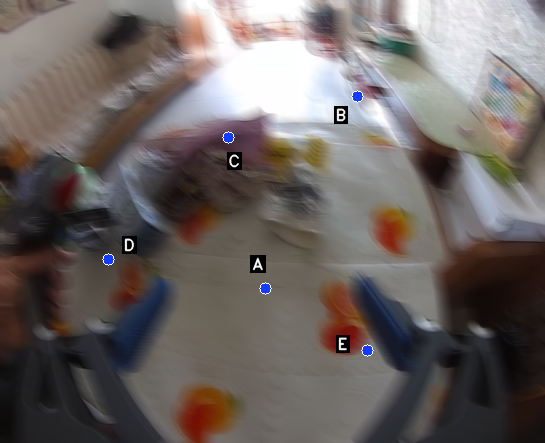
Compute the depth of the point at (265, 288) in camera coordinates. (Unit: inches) I'd estimate 8.8 in.
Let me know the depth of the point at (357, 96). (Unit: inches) Close to 56.8 in.
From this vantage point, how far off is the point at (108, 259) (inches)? Approximately 9.9 in.
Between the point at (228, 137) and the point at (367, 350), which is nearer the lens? The nearer one is the point at (367, 350).
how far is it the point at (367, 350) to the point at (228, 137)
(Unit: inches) Roughly 11.1 in.
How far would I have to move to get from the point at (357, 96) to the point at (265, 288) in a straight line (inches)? Close to 67.6 in.
